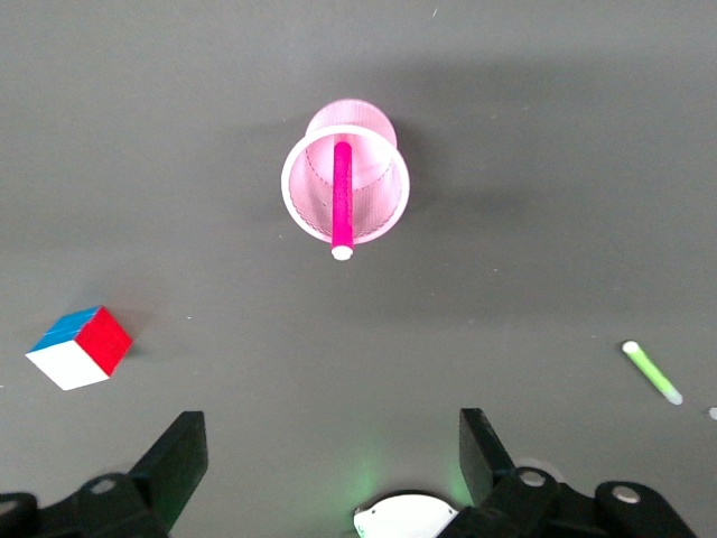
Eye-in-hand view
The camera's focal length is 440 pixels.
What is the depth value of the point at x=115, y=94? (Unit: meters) 0.367 meters
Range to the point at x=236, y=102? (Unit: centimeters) 36.9 centimeters
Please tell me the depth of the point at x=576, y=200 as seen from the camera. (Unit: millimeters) 415 millimeters
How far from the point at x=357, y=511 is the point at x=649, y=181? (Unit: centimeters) 64.6 centimeters
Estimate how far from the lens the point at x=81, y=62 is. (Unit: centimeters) 35.3 centimeters
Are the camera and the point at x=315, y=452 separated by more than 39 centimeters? yep
